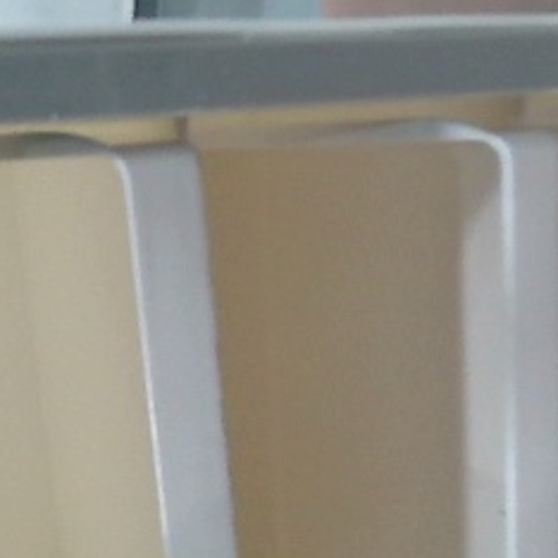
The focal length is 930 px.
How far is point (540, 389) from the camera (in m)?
0.170
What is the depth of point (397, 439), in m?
0.215
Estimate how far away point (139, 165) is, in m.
0.137
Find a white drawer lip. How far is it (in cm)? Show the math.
Pixel: (189, 470)
Opposite edges: (164, 516), (232, 507)
Apparent size = sqrt((232 - 164)^2 + (516 - 507)^2) = 69 px
Real size: about 1.1 cm
Distance = focal length * real size / apparent size = 930 * 1.1 / 69 = 14.8 cm
